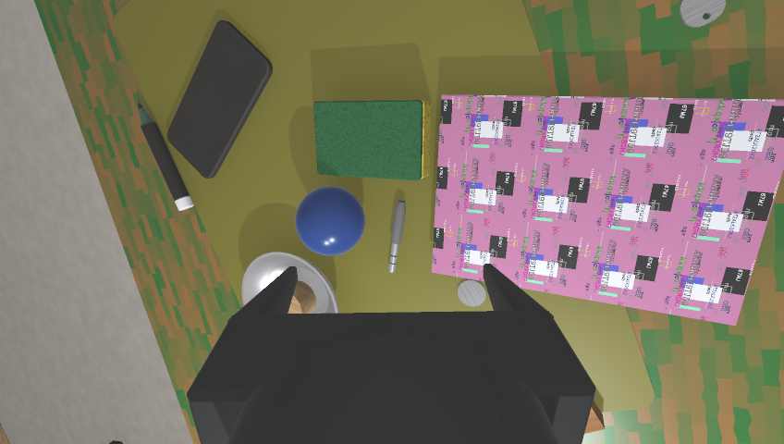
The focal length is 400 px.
pointing at the surface at (234, 37): required horizontal and vertical move
[cm]
Answer:
left: 14.1, up: 9.8
What is the two-direction offset between the gripper axis and the phone, in cm?
Answer:
left: 16.6, up: 4.3
Am I, at my fingertips, closer than 8cm to the surface at (375, 107)? (yes/no)
Answer:
No.
8cm forward along the gripper axis — would that still leave it short of the sponge at (373, 139)? (yes/no)
Answer:
Yes.
Would a 20cm advance of the TCP along its approach vector fall short of the book? (yes/no)
Answer:
No.
Would moving the gripper 50cm in its pointing direction leave it still before the phone? (yes/no)
Answer:
No.
